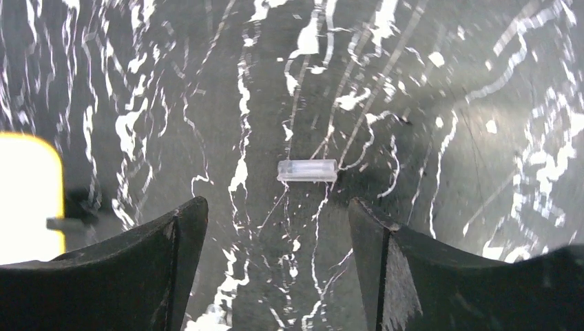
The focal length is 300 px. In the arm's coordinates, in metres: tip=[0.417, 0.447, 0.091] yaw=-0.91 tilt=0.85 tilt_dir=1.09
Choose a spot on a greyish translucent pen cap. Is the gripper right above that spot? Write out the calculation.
Greyish translucent pen cap: at (297, 170)
Where the gripper would land: (320, 183)
Error right in the picture ≈ -0.015 m
Error up in the picture ≈ 0.009 m
Picture right, in the arm's axes = (cos(yaw), sin(yaw)) = (cos(-0.91), sin(-0.91)) = (0.614, -0.790)
Picture up, in the arm's axes = (-sin(yaw), cos(yaw)) = (0.790, 0.614)
Move = error right × picture right + error up × picture up = -0.015 × (0.614, -0.790) + 0.009 × (0.790, 0.614) = (-0.002, 0.017) m
Target = tip + move = (0.417, 0.447) + (-0.002, 0.017) = (0.415, 0.464) m
Length of the move = √((-0.002)² + 0.017²) = 0.017 m
Lined up (within 0.02 m)? 0.017 < 0.02, so yes
